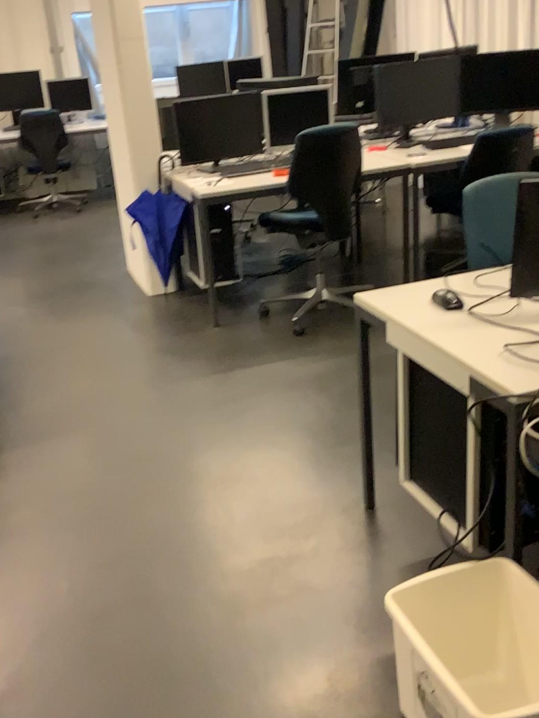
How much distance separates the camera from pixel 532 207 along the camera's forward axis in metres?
1.95

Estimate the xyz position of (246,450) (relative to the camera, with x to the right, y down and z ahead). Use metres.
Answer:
(-0.09, 0.34, 3.10)

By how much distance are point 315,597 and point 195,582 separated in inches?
13.9

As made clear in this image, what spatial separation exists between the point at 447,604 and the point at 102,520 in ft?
4.12

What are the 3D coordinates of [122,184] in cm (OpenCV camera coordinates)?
(-89, -106, 489)

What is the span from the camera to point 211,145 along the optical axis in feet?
15.6

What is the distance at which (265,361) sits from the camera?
3868mm

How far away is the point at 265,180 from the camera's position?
14.3ft

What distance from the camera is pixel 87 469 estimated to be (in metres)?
3.05

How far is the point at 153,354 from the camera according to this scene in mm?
4063

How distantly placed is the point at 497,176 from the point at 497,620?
1575mm

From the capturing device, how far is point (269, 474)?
115 inches

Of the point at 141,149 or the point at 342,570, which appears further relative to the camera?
the point at 141,149

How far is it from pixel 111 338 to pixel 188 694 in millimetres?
2546

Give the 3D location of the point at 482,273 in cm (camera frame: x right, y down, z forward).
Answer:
(65, -27, 252)

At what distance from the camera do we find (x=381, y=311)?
2.25 meters

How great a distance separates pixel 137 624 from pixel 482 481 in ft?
3.26

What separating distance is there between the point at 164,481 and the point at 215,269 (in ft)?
6.03

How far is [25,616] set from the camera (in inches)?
91.0
